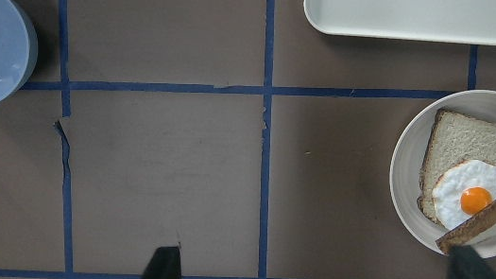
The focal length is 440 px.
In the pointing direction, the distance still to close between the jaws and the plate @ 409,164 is 13.9 inches.
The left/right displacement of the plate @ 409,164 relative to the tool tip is 5.6 inches right.
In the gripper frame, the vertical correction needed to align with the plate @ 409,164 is 2.3 inches down.
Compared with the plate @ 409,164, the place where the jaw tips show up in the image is lower.
